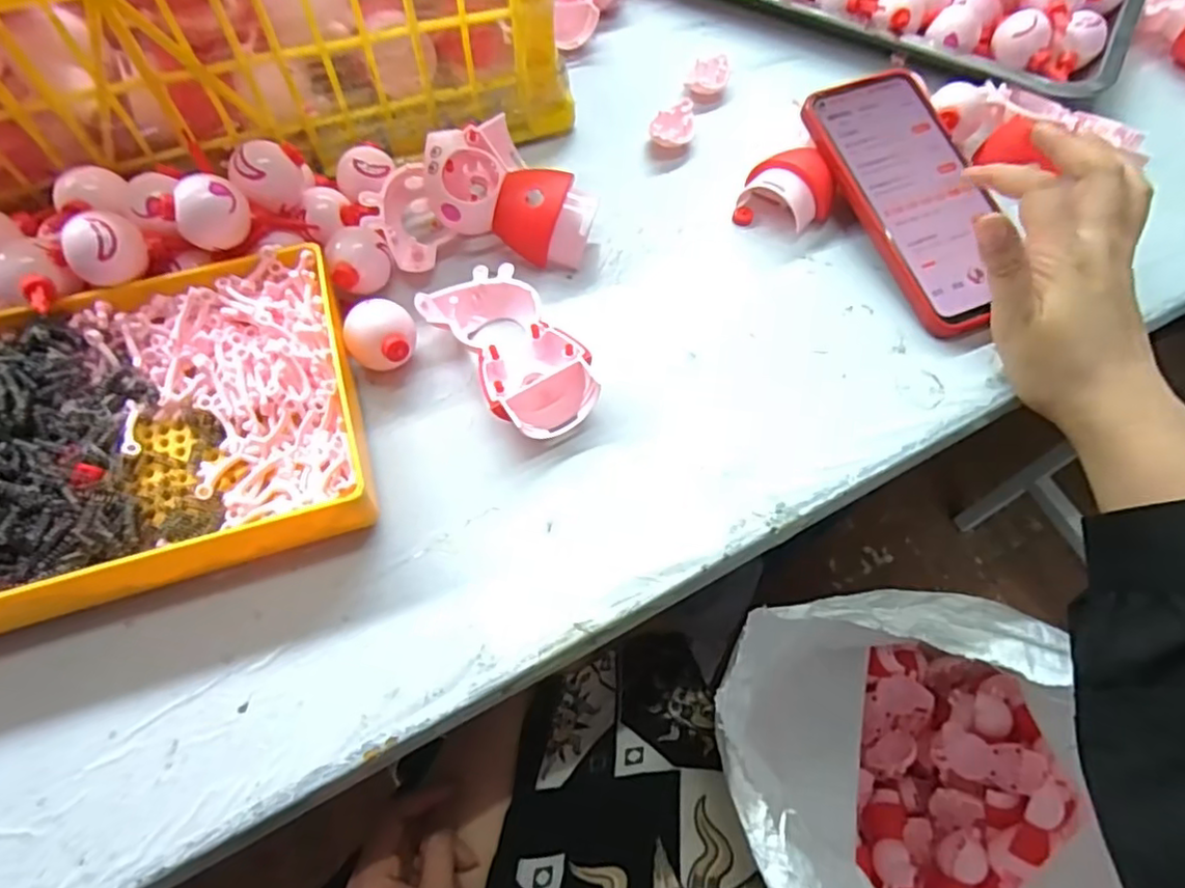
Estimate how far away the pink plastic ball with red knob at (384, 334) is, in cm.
33.0
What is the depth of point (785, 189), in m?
0.377
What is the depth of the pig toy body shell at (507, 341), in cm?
33.3
